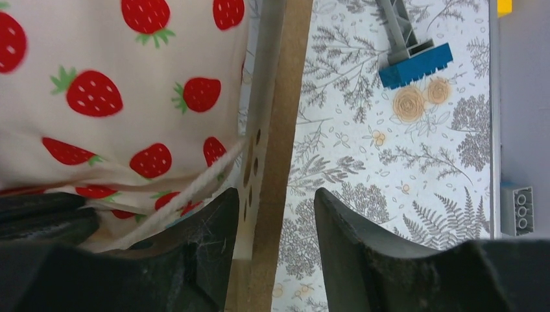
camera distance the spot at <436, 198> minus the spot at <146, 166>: 21.0 cm
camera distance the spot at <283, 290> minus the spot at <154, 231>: 16.7 cm
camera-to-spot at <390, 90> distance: 30.2 cm
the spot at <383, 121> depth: 30.3 cm
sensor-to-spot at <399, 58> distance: 28.2 cm
